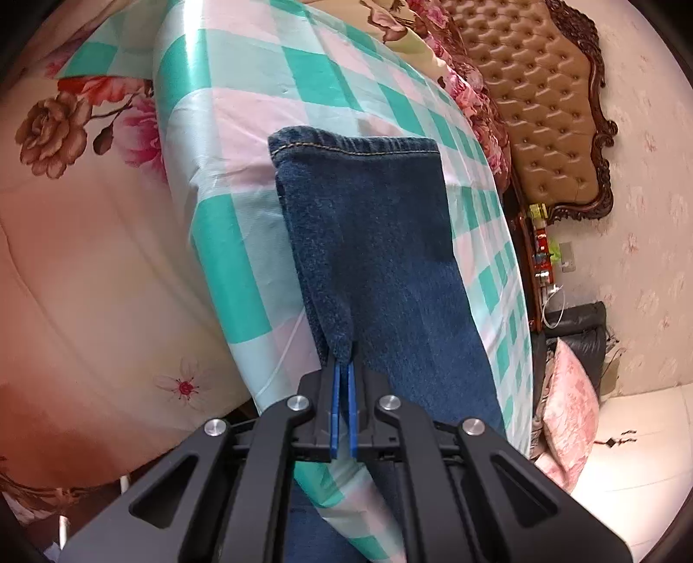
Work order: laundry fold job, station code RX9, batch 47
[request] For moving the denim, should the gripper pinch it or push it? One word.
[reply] Pinch
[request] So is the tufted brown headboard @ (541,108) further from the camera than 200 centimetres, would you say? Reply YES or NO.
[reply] NO
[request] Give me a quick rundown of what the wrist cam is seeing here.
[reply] The gripper is over a bed or similar padded surface covered with a teal and white checked sheet, with dark blue denim lying on it. Floral fabric is on the left, and a tufted brown headboard with a carved wooden frame is at the upper right. A pink pillow sits on something dark near the right side.
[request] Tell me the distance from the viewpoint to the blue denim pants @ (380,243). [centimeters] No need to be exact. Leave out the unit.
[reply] 15
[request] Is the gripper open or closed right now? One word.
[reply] Closed
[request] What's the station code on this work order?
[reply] The station code is RX9.
